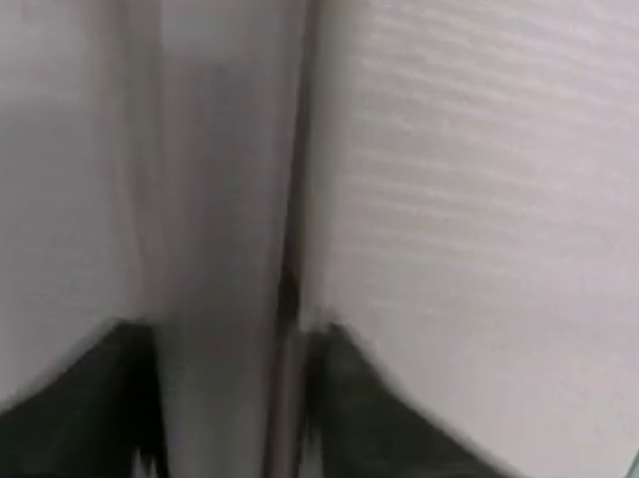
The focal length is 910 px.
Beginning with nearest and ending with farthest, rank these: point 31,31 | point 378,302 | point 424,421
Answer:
1. point 424,421
2. point 31,31
3. point 378,302

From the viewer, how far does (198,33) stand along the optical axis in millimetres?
124

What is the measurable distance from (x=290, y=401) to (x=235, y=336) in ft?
0.053

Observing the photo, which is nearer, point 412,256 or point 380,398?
point 380,398

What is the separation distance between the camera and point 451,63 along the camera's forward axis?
12.8cm

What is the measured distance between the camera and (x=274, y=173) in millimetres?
134

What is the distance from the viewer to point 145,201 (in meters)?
0.135

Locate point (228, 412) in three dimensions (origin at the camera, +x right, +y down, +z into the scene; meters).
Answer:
(-0.016, 0.030, 0.154)

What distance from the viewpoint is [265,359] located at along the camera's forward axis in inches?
5.87

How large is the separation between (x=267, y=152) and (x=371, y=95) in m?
0.017

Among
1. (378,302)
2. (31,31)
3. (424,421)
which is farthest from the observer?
(378,302)

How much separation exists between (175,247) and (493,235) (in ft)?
0.160

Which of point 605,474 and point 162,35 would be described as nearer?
point 162,35

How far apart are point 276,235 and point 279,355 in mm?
22

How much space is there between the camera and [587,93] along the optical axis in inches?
5.15

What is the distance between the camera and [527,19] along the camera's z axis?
12.5cm

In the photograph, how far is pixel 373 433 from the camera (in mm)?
96

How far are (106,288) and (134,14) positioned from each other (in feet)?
0.145

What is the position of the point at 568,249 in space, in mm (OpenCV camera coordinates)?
(39, 2, 143)

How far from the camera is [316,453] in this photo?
0.157 m

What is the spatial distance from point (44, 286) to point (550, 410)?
0.287 ft

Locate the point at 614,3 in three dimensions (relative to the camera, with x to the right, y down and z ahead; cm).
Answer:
(4.0, -3.2, 12.5)
